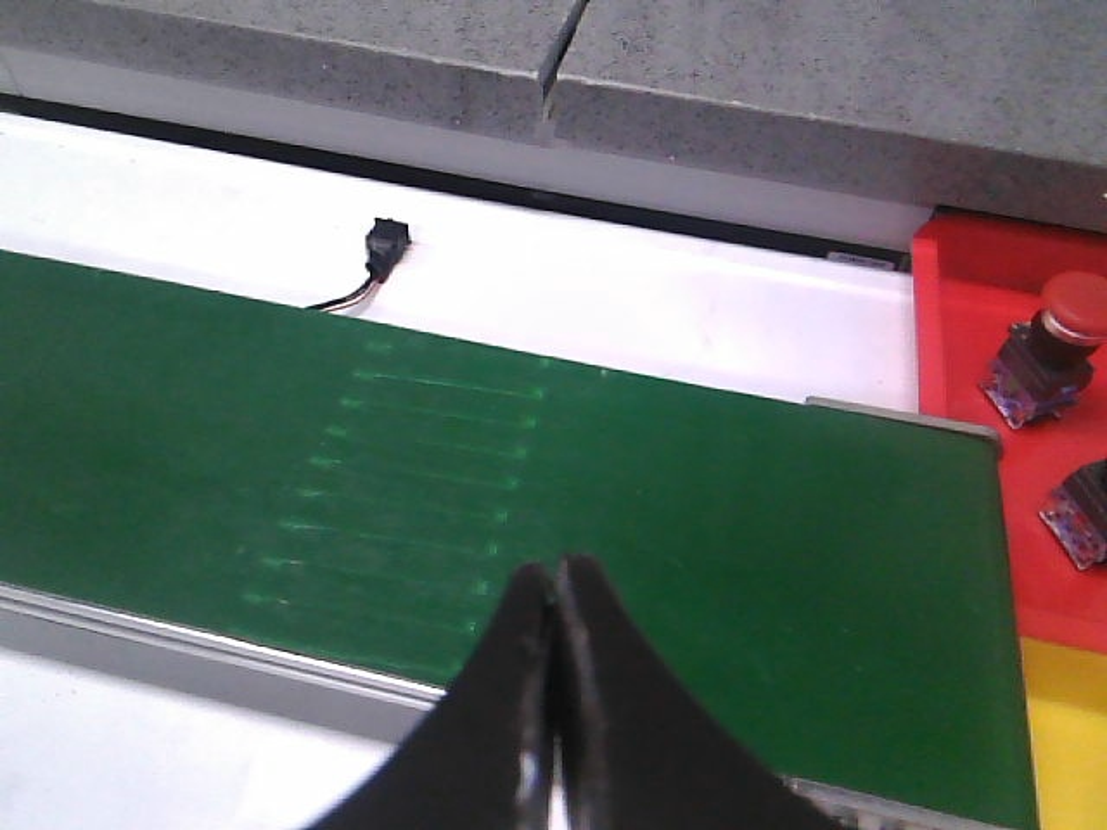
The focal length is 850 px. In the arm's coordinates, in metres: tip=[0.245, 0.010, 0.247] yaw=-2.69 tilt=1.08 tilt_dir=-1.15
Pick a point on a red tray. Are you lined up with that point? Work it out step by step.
Red tray: pixel (986, 346)
Going straight down, the gripper lands: below the image
Gap right in the image: about 0.241 m
Gap up in the image: about 0.273 m
Image right, in the arm's axes = (cos(yaw), sin(yaw)) = (cos(-2.69), sin(-2.69)) = (-0.900, -0.436)
Image up, in the arm's axes = (-sin(yaw), cos(yaw)) = (0.436, -0.900)
Move = gap right * image right + gap up * image up = 0.241 * (-0.900, -0.436) + 0.273 * (0.436, -0.900) = (-0.098, -0.351) m
New position = tip + move = (0.245, 0.010) + (-0.098, -0.351) = (0.147, -0.341) m
Distance to move = sqrt((-0.098)^2 + (-0.351)^2) = 0.364 m
Lined up (within 0.02 m)? 0.364 >= 0.02, so no
